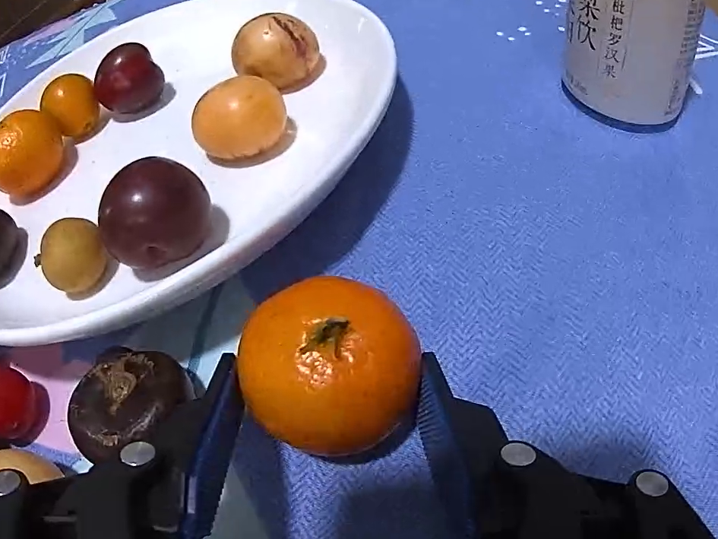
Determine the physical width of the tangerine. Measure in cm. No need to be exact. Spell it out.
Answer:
four centimetres
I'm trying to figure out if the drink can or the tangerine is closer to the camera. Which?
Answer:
the tangerine
